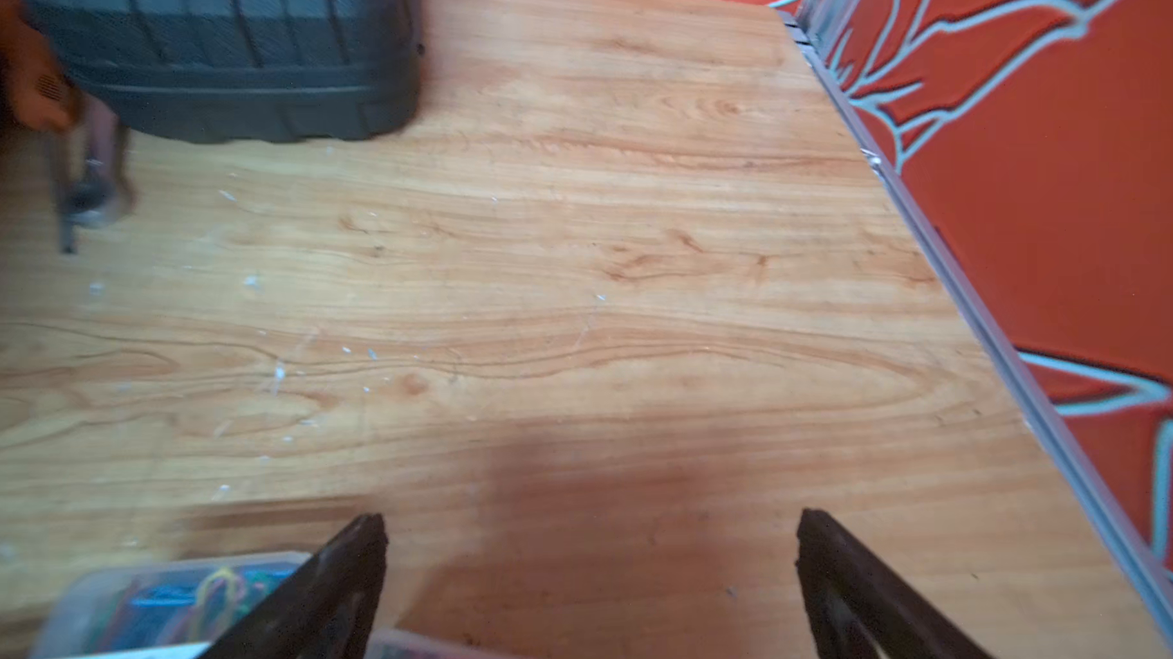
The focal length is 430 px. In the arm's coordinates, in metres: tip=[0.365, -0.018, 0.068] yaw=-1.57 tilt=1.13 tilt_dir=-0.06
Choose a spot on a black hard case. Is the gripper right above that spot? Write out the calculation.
Black hard case: at (233, 25)
Where the gripper would land: (572, 571)
Error right in the picture ≈ -0.144 m
Error up in the picture ≈ 0.158 m
Picture right, in the arm's axes = (cos(yaw), sin(yaw)) = (cos(-1.57), sin(-1.57)) = (0.001, -1.000)
Picture up, in the arm's axes = (-sin(yaw), cos(yaw)) = (1.000, 0.001)
Move = error right · picture right + error up · picture up = -0.144 · (0.001, -1.000) + 0.158 · (1.000, 0.001) = (0.158, 0.144) m
Target = tip + move = (0.365, -0.018) + (0.158, 0.144) = (0.523, 0.126) m
Length of the move = √(0.158² + 0.144²) = 0.214 m
Lined up (within 0.02 m)? 0.214 ≥ 0.02, so no
